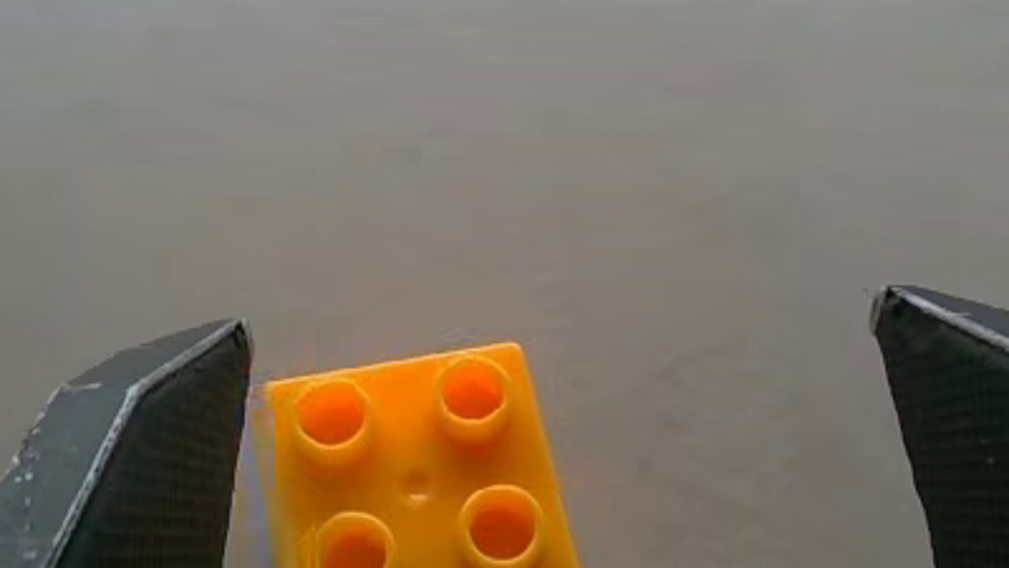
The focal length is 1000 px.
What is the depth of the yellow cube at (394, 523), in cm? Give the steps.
Real size ≈ 3.4 cm
Edges: (274, 547), (561, 491)
Size in the image = √((561 - 274)² + (547 - 491)²) = 292 px
Depth = focal length × real size / size in the image = 1000 × 3.4 / 292 = 11.6 cm
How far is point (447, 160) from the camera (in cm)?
18.6
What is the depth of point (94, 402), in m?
0.073
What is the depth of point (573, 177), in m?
0.185
